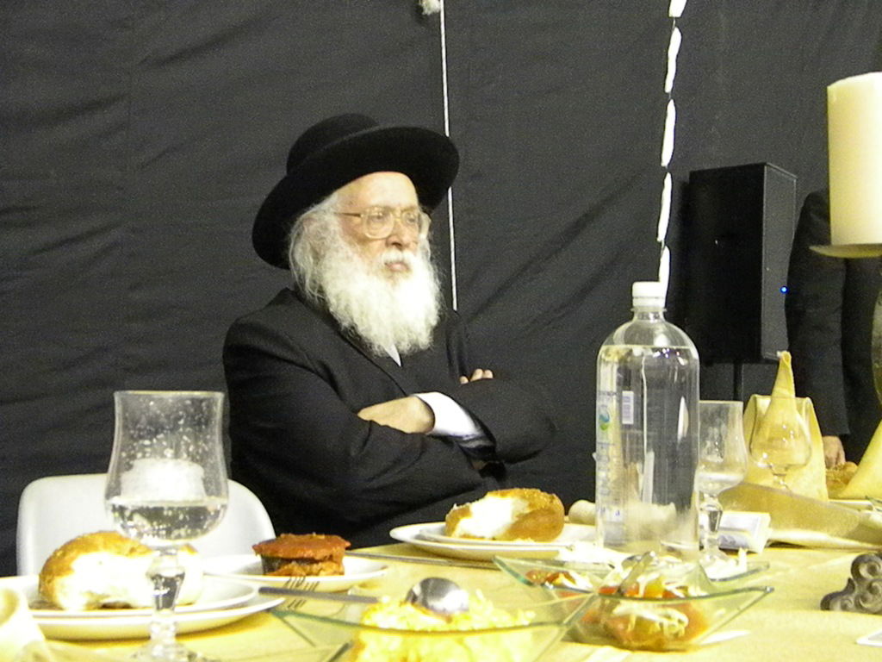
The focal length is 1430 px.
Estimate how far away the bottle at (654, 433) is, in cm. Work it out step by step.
Edge pixels: (645, 282), (645, 552)
Real size ≈ 25.5 cm
Size in the image = 552 − 282 = 270 px
Depth = focal length × real size / size in the image = 1430 × 25.5 / 270 = 135.1 cm
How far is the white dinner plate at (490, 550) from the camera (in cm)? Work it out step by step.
Edge pixels: (391, 537), (594, 540)
Real size ≈ 21.0 cm
Size in the image = √((594 − 391)² + (540 − 537)²) = 203 px
Depth = focal length × real size / size in the image = 1430 × 21.0 / 203 = 147.9 cm
